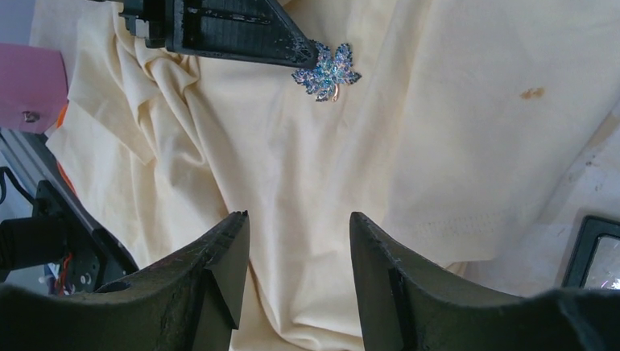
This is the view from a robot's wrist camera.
Compared with pixel [424, 26], is pixel [126, 119] farther from the camera? Yep
Tell me the distance between the camera and pixel [338, 249]. Depth: 23.7cm.
Looking at this photo, what's the depth of pixel [359, 59]? I'd say 21.9cm.
Pixel [359, 59] to pixel [126, 119], how far? I get 23.0cm.
how far away is pixel [81, 78] from the camera in this shot Maybe 32.7cm.
